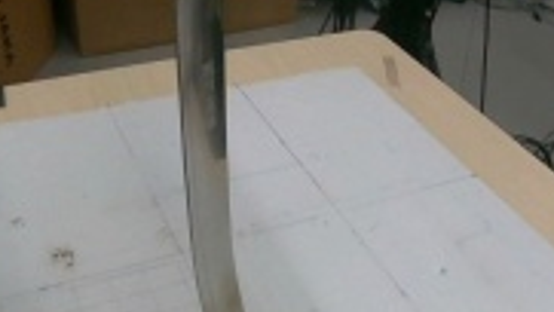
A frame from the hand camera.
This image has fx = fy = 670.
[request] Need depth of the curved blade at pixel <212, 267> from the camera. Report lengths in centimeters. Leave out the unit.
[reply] 20.9
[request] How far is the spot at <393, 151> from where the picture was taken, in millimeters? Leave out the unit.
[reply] 585
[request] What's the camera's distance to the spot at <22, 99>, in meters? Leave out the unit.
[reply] 0.623
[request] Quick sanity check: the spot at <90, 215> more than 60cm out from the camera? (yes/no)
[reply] no
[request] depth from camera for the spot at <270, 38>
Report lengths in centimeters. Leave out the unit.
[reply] 214.0
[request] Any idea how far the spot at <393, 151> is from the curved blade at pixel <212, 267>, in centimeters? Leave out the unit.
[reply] 39.6
